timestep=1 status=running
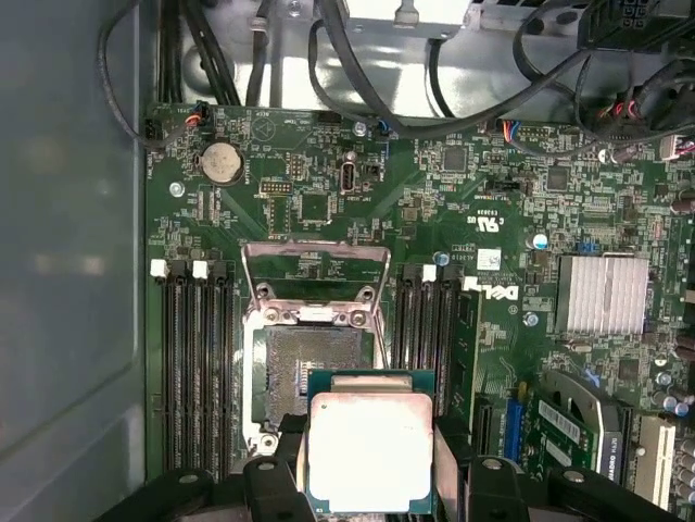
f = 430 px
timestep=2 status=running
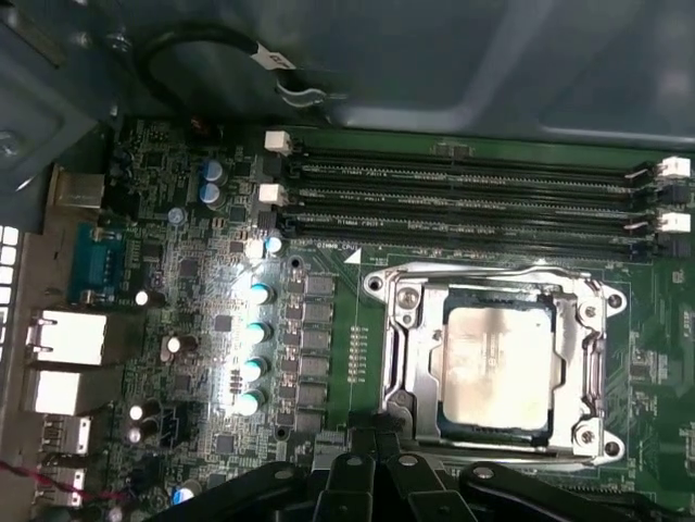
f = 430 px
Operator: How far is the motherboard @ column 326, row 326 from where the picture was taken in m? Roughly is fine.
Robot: 0.17 m
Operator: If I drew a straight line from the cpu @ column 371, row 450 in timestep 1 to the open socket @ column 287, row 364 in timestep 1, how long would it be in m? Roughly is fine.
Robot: 0.10 m
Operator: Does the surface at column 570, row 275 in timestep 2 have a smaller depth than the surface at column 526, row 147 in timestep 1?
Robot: Yes
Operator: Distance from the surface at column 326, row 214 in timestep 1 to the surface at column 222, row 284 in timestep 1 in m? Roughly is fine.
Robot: 0.07 m
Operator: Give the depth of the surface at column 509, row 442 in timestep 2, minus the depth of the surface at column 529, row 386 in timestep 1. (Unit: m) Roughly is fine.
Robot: -0.08 m
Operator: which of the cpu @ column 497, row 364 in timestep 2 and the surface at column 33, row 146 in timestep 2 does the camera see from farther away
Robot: The cpu @ column 497, row 364 in timestep 2
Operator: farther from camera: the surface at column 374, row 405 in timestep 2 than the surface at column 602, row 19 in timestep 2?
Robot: Yes
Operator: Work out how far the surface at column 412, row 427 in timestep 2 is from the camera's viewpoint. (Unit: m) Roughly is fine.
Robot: 0.16 m
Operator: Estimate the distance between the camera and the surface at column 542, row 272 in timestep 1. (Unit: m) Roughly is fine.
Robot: 0.24 m
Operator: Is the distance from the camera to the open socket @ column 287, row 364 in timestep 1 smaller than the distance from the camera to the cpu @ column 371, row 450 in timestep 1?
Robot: No
